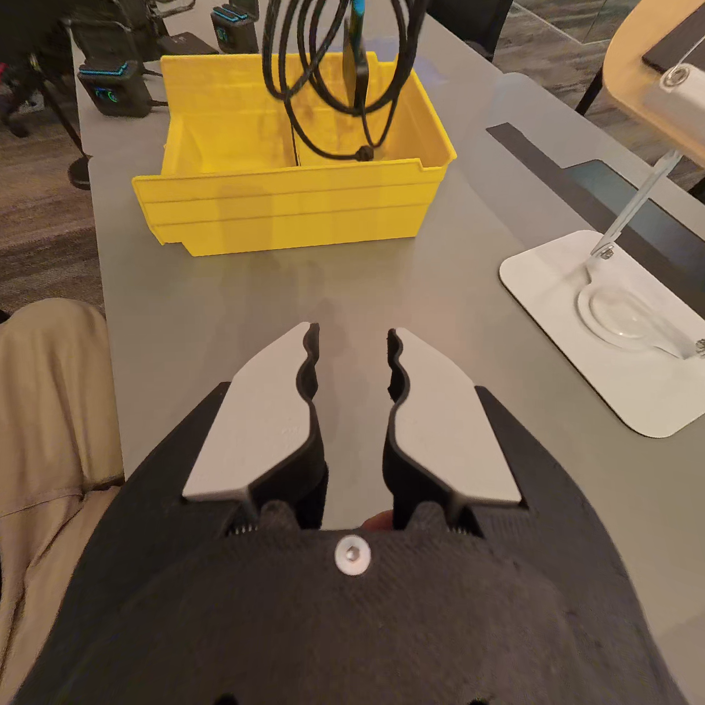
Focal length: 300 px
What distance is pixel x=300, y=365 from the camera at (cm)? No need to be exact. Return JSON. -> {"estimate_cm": 10}
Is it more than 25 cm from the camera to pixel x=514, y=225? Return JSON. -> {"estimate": true}
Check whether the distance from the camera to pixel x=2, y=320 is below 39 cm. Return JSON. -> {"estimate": false}
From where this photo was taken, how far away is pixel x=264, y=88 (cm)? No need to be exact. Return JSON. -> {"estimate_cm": 36}
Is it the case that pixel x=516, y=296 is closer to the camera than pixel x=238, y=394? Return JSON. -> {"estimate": false}
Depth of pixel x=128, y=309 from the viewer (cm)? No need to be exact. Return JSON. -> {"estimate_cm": 30}
